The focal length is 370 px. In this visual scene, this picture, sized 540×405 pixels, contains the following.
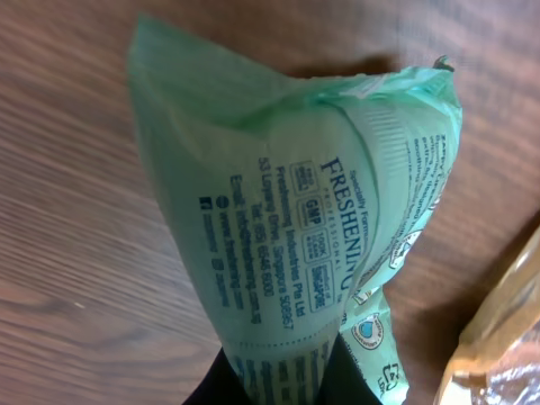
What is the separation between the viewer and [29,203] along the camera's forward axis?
0.143 metres

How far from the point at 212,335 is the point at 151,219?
0.060 metres

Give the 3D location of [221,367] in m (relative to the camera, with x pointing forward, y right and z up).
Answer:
(0.065, -0.009, -0.030)

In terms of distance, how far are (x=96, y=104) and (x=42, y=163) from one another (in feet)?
0.108

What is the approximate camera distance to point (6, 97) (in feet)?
0.415

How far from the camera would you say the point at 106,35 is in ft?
0.379

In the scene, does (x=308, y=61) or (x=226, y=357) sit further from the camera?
(x=308, y=61)

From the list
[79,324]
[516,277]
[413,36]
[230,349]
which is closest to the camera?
[230,349]

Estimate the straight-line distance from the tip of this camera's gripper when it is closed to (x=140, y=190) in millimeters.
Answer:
75

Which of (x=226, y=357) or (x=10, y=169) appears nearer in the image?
(x=226, y=357)

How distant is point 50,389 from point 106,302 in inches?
2.79

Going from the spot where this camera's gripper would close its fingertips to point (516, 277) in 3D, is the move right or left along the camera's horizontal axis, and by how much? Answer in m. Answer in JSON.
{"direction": "right", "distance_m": 0.089}

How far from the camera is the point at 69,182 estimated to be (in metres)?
0.138

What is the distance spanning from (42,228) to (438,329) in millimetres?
167

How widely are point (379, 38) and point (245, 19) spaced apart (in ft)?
0.134

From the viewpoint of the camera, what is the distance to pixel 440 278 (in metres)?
0.141

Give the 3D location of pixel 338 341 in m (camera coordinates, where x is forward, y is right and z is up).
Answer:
(0.076, 0.014, -0.029)

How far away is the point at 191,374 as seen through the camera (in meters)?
0.174

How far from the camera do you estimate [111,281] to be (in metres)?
0.155

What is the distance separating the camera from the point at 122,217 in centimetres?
14.2

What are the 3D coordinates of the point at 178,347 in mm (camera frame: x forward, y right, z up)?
(167, -42, -66)

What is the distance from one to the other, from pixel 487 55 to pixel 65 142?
14.2cm

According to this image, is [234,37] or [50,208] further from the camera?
[50,208]

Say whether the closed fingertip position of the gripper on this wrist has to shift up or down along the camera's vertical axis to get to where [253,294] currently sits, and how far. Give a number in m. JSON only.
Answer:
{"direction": "up", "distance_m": 0.018}

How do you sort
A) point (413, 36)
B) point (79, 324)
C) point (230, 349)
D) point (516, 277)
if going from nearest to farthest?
point (230, 349) < point (413, 36) < point (516, 277) < point (79, 324)

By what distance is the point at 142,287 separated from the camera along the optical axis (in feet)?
0.508

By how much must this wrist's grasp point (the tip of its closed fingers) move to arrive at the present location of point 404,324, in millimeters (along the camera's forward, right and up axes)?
(56, 54, -18)
